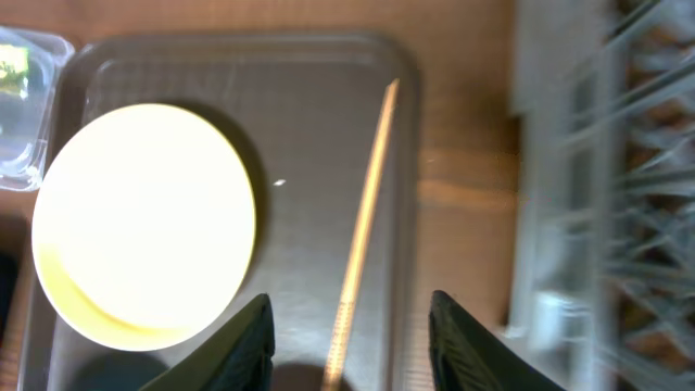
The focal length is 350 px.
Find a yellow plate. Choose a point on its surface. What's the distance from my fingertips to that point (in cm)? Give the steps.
Where the fingertips would meet: at (343, 323), depth ~ 9.5 cm
Yellow plate: at (143, 227), depth ~ 28.3 cm
Forward = object depth - fingertip depth = 28.3 - 9.5 = 18.8 cm
Right of the fingertips ~ -16.2 cm
Down from the fingertips ~ -0.7 cm
Total distance = sqrt(forward**2 + right**2 + down**2) = sqrt(18.8**2 + (-16.2)**2 + (-0.7)**2) = 24.8 cm
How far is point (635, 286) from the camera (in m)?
0.23
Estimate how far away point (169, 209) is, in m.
0.28
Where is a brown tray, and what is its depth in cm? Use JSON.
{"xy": [286, 90], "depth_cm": 27.9}
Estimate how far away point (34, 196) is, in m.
0.30
